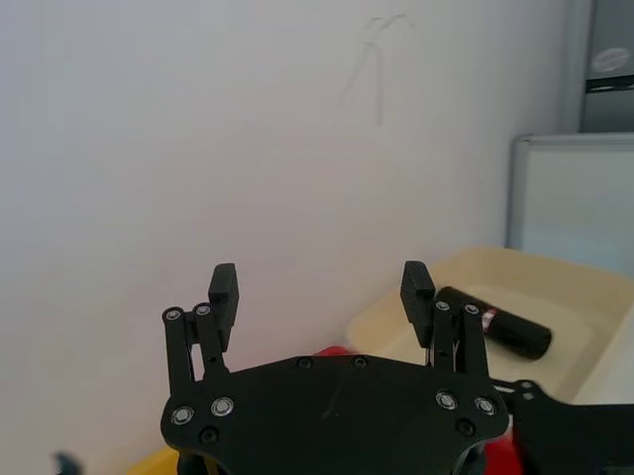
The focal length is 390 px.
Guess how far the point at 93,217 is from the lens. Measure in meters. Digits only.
0.332
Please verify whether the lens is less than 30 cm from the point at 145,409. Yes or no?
No.
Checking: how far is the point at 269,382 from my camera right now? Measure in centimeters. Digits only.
11.1
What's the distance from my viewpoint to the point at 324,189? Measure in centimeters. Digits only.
51.6
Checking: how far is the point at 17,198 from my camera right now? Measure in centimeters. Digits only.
29.3
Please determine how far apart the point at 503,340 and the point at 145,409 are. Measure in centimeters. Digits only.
46.1
